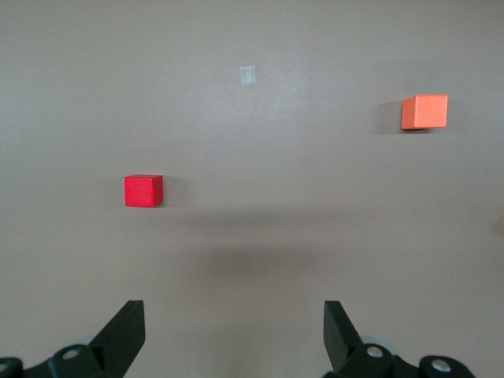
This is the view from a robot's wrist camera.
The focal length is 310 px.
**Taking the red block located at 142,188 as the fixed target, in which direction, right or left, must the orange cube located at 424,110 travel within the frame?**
Left.

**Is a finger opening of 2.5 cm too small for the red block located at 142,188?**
Yes.

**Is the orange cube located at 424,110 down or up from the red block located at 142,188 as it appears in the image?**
Up.

